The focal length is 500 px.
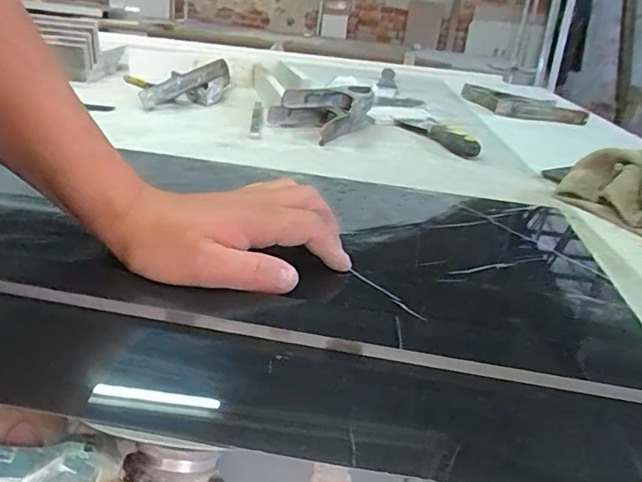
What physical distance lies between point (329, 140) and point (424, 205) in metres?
0.238

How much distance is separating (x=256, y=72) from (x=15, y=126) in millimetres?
717

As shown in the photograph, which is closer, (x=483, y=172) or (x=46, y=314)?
(x=46, y=314)

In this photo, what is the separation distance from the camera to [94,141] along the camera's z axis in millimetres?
315

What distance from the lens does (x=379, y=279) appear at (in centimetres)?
35.8

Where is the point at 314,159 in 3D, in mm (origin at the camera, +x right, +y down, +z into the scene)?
(-9, -103, 640)

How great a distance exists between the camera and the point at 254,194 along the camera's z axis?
345 mm

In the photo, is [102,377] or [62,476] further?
[102,377]

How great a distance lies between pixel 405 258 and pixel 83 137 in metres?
0.240

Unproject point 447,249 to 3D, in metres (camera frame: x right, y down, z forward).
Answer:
(0.103, 0.007, 0.412)

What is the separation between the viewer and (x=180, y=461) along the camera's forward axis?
23.9 cm

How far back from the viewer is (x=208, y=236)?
30.8 cm

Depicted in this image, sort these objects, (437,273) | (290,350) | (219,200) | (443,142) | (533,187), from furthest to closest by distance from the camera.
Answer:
(443,142), (533,187), (437,273), (219,200), (290,350)

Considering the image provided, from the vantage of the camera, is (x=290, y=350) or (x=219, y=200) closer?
(x=290, y=350)

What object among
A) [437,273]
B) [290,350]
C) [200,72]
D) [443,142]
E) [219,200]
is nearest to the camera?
[290,350]

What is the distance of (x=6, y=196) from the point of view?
41.8 centimetres

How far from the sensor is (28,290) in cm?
29.9

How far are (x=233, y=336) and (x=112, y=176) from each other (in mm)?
127

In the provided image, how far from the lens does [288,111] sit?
71.7cm

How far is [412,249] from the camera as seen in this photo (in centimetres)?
40.8

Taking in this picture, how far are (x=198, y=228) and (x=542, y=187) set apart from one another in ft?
1.443

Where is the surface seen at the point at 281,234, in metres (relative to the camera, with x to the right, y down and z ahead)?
(-0.026, -0.005, 0.334)

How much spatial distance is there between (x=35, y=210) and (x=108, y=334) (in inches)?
6.46
